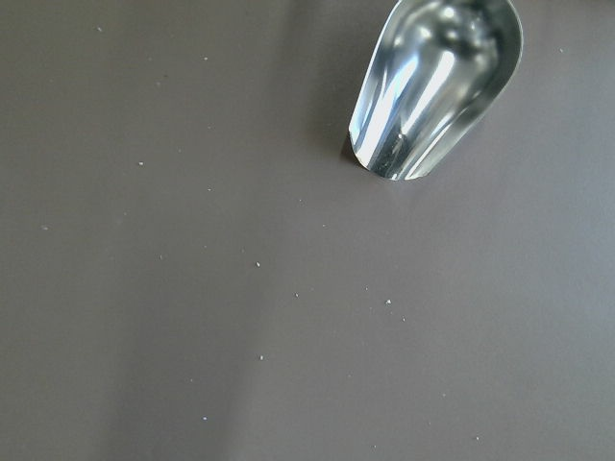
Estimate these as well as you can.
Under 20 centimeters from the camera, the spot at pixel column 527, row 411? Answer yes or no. No.
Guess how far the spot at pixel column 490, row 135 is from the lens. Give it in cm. About 34.9 centimeters from the camera.
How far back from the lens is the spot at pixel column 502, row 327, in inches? Somewhere near 13.3 inches.
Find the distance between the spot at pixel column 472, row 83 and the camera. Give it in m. Roughly 0.330 meters from the viewpoint.
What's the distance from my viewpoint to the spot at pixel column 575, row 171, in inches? The depth is 13.7 inches.
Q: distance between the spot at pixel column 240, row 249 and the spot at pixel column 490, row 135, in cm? About 21.4 centimeters apart.
